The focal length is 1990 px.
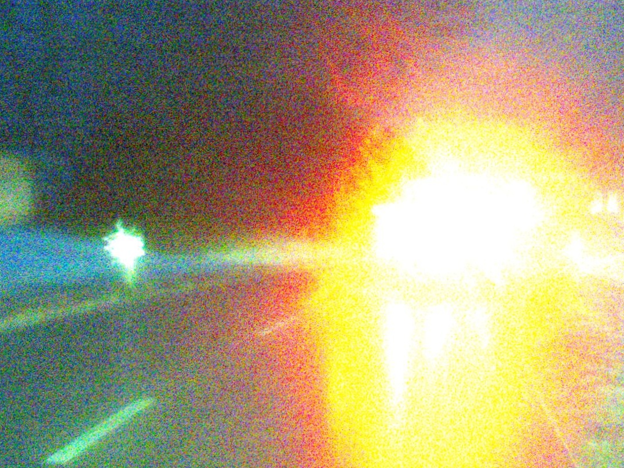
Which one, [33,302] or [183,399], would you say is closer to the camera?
[183,399]

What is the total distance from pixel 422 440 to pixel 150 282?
2169 cm

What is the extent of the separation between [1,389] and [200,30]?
36.0 meters

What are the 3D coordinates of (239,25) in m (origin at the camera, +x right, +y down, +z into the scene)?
(-1.89, -5.40, 51.66)

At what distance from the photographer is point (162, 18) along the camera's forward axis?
172 feet

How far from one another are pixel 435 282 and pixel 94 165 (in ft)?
66.0

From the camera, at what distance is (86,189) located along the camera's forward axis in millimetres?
52626

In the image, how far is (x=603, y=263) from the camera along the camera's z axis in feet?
110

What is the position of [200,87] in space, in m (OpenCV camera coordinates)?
(-2.97, -3.87, 53.00)

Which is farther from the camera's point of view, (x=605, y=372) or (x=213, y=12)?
(x=213, y=12)

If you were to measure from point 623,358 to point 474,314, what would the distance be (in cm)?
1420

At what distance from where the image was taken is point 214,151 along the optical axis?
5201 cm

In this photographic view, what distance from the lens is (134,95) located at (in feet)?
172

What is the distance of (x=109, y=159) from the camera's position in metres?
51.9

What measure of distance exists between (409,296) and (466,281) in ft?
3.28

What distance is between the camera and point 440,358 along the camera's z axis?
3348cm

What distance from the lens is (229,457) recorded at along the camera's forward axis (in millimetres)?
12094

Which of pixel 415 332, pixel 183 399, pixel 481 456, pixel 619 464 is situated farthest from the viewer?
pixel 415 332

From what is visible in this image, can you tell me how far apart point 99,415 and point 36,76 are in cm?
4522

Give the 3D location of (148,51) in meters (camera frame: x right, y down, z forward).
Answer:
(-4.26, -4.71, 51.74)

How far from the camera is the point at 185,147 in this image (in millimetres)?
52486

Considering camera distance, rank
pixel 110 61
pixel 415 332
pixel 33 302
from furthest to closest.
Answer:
pixel 110 61 → pixel 415 332 → pixel 33 302

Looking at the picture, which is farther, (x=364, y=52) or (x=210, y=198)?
(x=364, y=52)
